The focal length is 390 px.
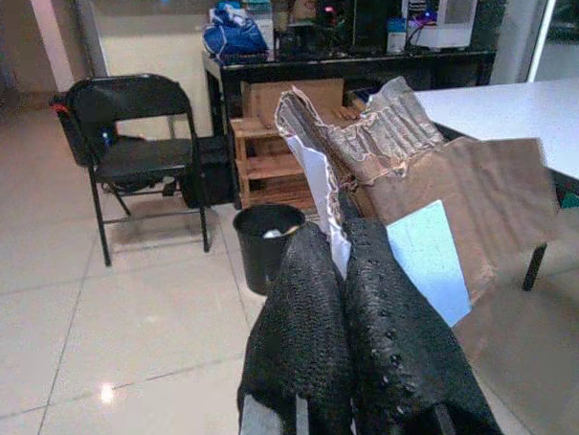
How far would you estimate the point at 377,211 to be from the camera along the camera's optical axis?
12.7 centimetres

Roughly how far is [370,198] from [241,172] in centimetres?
147.9

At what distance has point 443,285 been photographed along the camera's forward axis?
122 mm

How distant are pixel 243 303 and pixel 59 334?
1.815 feet

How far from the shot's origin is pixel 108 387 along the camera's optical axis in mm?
1025

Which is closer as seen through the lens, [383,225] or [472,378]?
[472,378]

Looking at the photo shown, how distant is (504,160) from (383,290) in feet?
0.361

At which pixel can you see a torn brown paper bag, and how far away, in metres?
(468, 199), 0.140 metres

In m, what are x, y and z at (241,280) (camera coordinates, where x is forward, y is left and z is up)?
(1.390, 0.169, -0.221)

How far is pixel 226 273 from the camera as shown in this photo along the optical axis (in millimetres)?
1427

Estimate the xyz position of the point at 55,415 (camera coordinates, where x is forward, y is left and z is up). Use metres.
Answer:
(0.961, 0.567, -0.478)

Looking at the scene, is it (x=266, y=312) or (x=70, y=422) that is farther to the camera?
(x=70, y=422)

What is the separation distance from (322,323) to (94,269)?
1599 mm

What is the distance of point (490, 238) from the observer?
14.1cm

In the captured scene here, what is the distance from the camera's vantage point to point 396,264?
75mm

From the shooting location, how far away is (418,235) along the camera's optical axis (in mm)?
123

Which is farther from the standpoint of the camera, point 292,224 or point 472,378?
point 292,224

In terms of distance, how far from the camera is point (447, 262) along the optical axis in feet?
0.412
